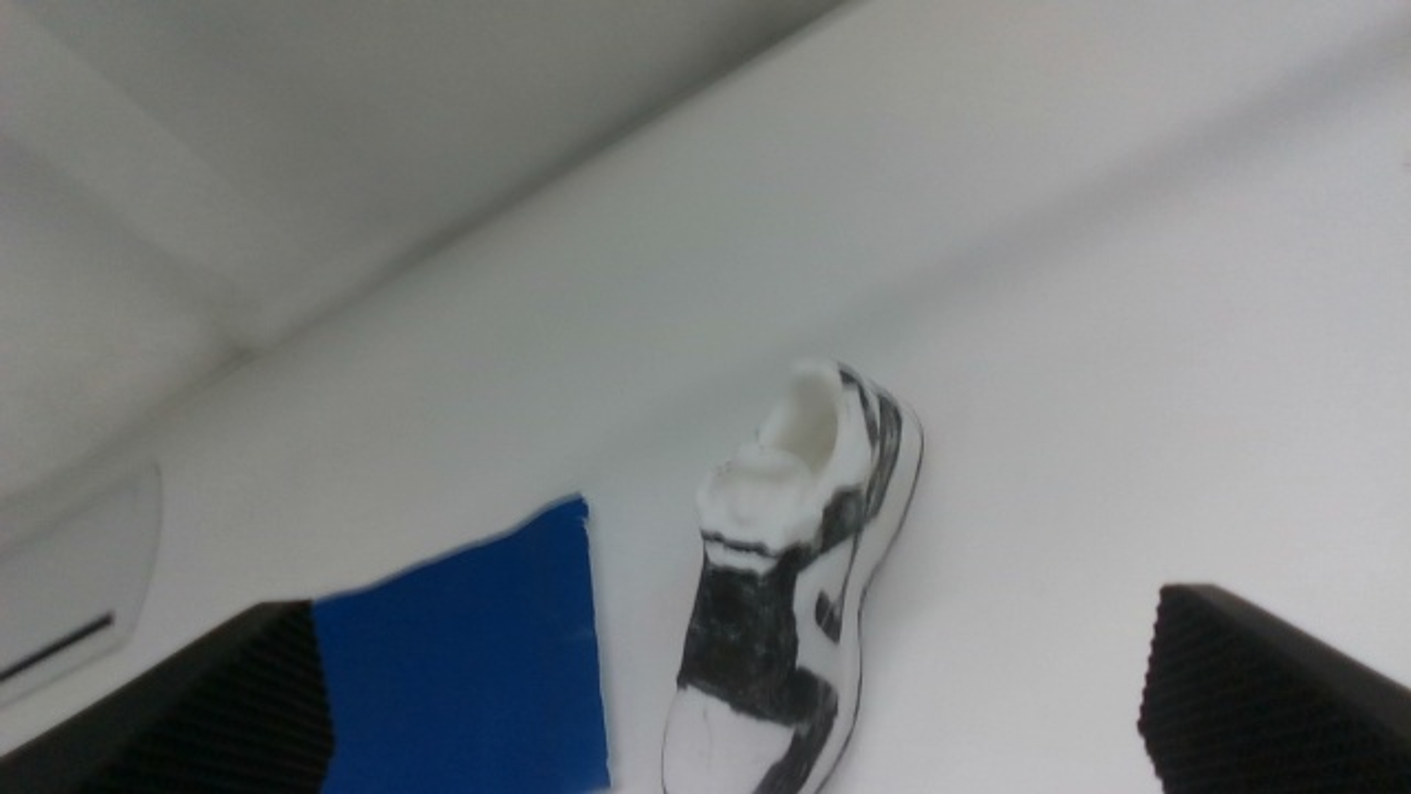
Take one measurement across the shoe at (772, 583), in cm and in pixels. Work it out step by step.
True size ≈ 5.7 cm
Endpoints: (701, 565), (864, 607)
Apparent size = √((864 − 701)² + (607 − 565)²) = 168 px
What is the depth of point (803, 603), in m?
0.305
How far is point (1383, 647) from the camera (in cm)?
26.6
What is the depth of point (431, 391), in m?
0.526
